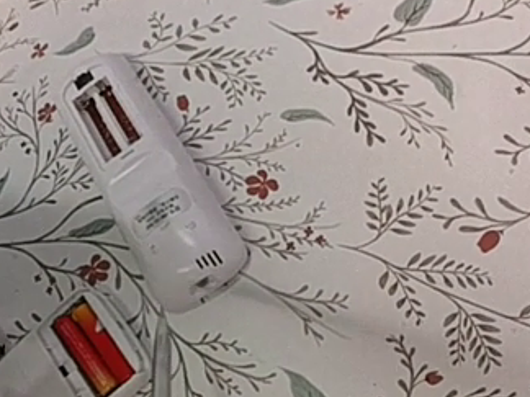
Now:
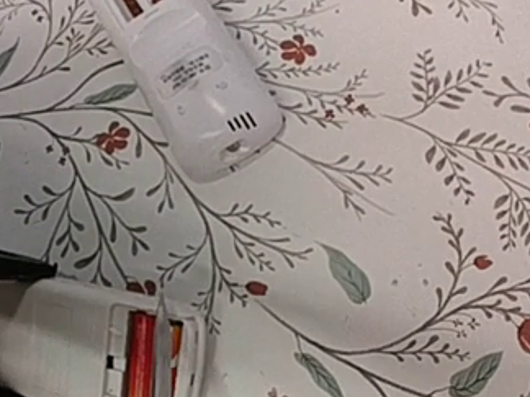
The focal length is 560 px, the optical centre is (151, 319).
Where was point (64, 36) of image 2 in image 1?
[50, 170]
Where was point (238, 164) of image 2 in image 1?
[207, 296]
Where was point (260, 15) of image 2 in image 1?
[228, 151]
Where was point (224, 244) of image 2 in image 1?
[196, 370]
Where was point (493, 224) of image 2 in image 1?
[443, 341]
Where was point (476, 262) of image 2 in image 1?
[428, 378]
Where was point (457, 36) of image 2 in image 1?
[408, 162]
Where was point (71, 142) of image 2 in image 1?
[57, 273]
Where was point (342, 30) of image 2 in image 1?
[302, 163]
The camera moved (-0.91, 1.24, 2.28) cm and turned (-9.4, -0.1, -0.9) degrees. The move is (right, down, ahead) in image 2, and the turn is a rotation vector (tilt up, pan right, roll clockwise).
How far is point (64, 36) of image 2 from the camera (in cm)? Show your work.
In image 1: (50, 170)
Lens distortion: too large to triangulate
Depth by eye: about 24.9 cm
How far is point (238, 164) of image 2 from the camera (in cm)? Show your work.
In image 1: (207, 296)
Lens distortion: too large to triangulate
Depth by eye: about 21.4 cm
